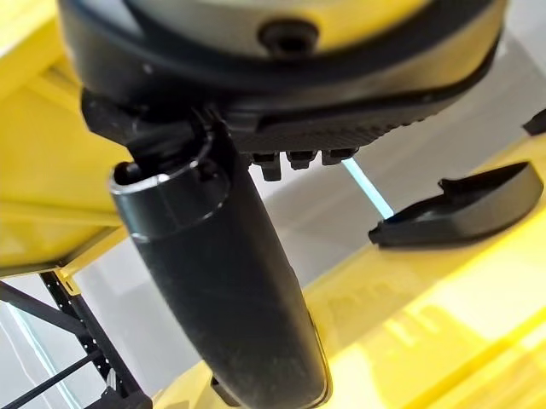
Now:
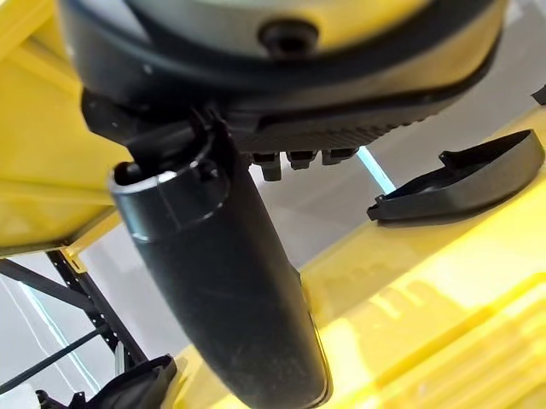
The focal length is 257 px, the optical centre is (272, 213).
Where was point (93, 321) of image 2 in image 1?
[85, 347]
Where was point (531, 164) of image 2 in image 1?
[530, 193]
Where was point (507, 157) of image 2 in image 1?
[506, 185]
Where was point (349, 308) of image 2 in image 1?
[357, 335]
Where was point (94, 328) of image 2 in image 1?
[85, 354]
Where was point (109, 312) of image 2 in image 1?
[102, 337]
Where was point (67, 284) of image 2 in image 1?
[60, 307]
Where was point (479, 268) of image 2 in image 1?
[488, 297]
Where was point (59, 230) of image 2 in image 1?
[54, 251]
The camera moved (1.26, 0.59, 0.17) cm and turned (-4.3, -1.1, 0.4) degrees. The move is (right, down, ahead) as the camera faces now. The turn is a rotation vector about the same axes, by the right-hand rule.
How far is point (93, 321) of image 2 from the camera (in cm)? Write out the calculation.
Same point in image 1: (85, 347)
Lens distortion: small
With the camera's turn undone = (85, 347) rotated by (4.3, 1.1, -0.4) degrees = (100, 323)
Shift in x = 100 - 93 = 7 px, too small to triangulate
Depth ≈ 62.4 cm
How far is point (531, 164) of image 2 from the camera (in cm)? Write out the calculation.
Same point in image 1: (530, 193)
Lens distortion: small
With the camera's turn undone = (530, 193) rotated by (4.3, 1.1, -0.4) degrees = (542, 171)
Shift in x = 542 - 531 = 11 px
Pixels from centre = 542 - 272 = 270 px
Depth = (focal length × move right - pixels from centre × move ahead) / shift = (257 × 1.26 - 270 × 0.17) / 11 = (323.82 - 45.9) / 11 = 277.92 / 11 = 25.3 cm
